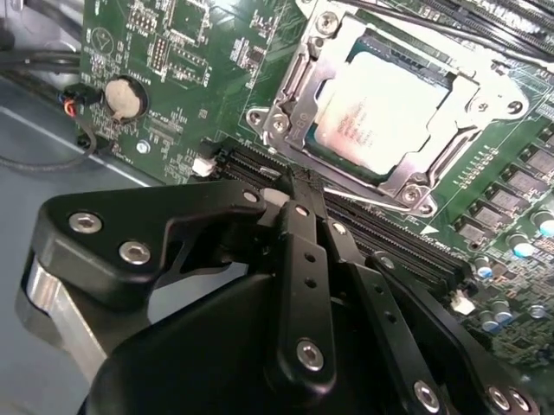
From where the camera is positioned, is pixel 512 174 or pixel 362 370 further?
pixel 512 174

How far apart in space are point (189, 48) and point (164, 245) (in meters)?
0.118

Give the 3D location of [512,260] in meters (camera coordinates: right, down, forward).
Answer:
(0.118, 0.027, 0.169)

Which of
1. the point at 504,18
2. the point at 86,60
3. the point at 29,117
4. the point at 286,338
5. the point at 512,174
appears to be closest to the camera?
the point at 286,338

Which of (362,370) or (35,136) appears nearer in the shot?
(362,370)

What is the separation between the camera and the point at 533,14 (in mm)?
119

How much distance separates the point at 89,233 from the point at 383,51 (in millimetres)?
122

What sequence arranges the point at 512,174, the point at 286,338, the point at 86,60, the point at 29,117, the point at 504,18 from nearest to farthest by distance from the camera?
the point at 286,338
the point at 504,18
the point at 512,174
the point at 86,60
the point at 29,117

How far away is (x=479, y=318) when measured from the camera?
0.627ft

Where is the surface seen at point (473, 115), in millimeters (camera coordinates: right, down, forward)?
(79, -36, 137)

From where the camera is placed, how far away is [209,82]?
0.164 meters

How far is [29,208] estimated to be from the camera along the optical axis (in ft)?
0.509

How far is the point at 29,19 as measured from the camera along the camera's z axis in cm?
18.9

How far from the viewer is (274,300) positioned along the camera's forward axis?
0.077 m

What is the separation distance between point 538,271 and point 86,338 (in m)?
0.196

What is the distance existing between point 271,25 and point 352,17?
3.4cm

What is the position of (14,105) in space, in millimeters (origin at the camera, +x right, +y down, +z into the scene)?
(-155, -60, 201)

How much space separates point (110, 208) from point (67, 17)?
0.165 m

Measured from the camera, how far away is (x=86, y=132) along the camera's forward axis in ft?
0.593

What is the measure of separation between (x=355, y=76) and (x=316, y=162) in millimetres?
45

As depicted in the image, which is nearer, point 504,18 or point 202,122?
point 504,18

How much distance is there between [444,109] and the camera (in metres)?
0.136

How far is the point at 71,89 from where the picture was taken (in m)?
0.172
